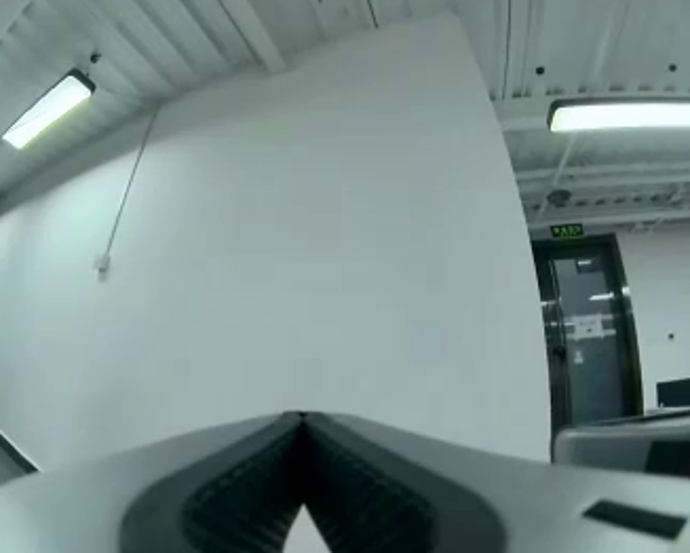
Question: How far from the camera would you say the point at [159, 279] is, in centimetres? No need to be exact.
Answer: 128cm

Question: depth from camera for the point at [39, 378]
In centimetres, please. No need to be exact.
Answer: 134cm

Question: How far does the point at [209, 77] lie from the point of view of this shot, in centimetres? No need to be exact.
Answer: 173cm

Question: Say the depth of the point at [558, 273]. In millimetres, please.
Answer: 3322mm

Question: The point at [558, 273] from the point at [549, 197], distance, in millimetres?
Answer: 1219mm

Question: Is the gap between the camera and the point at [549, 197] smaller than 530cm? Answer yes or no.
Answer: yes

